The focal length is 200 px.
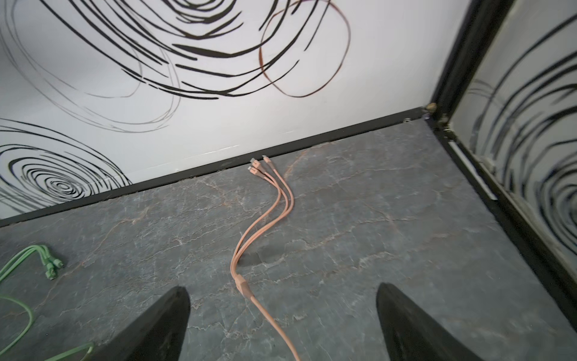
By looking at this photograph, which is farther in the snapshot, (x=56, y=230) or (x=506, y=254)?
(x=56, y=230)

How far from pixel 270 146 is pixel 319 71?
0.504 feet

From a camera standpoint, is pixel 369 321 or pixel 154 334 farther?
pixel 369 321

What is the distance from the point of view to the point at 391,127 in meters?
0.33

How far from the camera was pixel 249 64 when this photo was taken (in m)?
0.28

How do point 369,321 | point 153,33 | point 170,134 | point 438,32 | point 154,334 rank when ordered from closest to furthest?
1. point 154,334
2. point 369,321
3. point 153,33
4. point 438,32
5. point 170,134

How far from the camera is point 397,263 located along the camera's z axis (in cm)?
22.7

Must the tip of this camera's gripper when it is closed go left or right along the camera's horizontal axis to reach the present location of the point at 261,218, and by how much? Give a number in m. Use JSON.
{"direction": "left", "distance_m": 0.029}

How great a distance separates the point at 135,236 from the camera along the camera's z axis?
0.34 metres

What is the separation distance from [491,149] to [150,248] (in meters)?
0.53

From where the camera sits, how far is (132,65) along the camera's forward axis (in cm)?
27.1

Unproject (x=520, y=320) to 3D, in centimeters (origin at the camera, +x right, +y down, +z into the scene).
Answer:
(21.5, 11.9, 18.1)

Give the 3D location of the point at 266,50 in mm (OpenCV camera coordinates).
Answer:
(-21, -160, 268)

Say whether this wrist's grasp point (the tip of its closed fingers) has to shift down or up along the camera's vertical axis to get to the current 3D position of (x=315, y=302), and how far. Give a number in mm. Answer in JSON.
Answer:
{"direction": "down", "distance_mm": 80}

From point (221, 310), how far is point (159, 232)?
168 millimetres

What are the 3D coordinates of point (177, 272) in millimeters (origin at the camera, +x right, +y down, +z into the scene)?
(-148, 124, 287)

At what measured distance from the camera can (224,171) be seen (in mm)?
367

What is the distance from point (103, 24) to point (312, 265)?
364 mm

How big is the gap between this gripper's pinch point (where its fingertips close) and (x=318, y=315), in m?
0.16

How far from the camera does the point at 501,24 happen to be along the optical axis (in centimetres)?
24.0

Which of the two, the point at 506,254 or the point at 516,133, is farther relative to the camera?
the point at 516,133

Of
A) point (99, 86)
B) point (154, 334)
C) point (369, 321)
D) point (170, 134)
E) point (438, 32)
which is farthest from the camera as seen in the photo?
point (170, 134)

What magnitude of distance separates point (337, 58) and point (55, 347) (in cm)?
53.7

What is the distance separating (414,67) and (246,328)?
40.0 centimetres

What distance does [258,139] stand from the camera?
0.38 m

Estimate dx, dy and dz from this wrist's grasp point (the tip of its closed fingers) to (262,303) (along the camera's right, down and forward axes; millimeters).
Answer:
(-22, 88, 145)

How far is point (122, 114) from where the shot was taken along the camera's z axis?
32.5 cm
